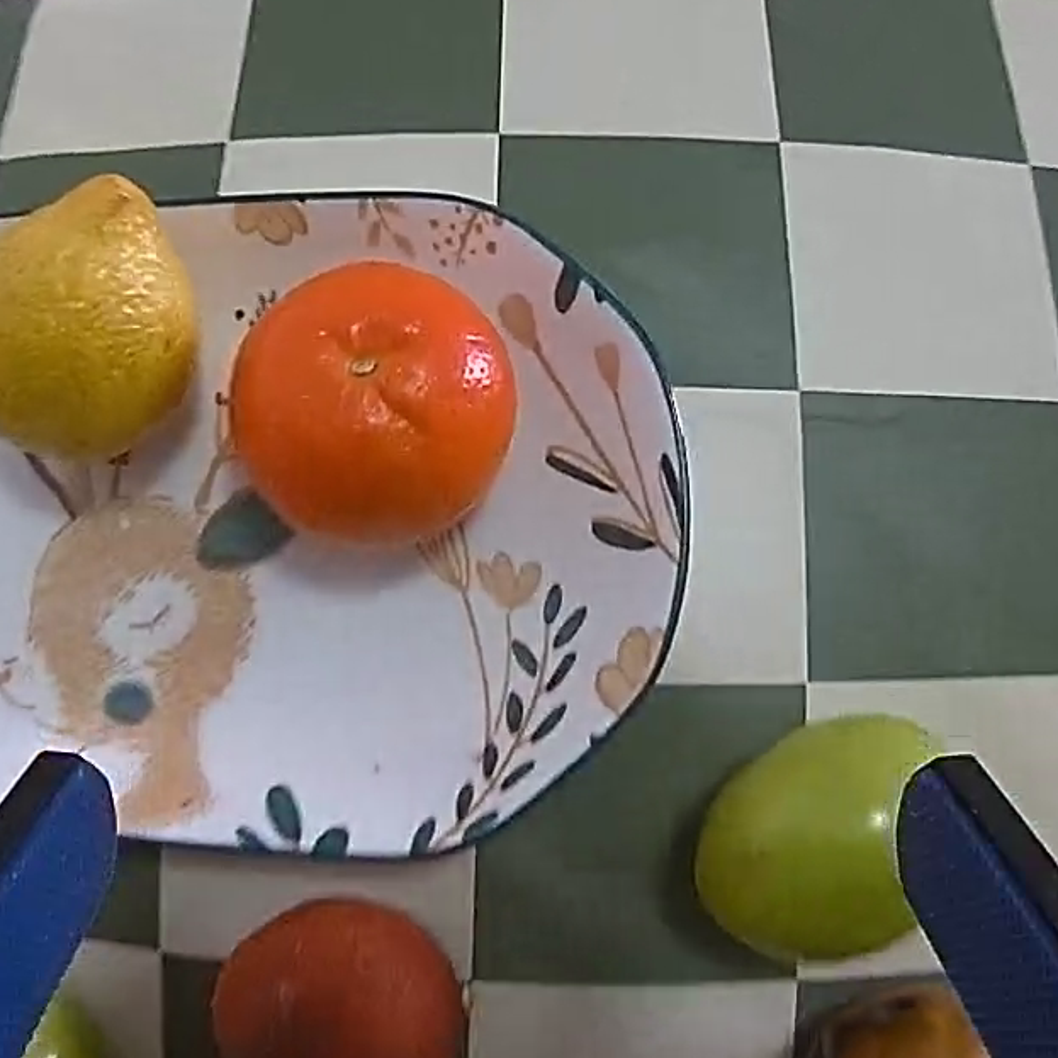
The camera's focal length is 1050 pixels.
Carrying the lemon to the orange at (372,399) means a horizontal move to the right in the frame.
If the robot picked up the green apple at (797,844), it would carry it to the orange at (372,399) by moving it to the left in the frame.
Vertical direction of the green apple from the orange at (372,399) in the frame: down
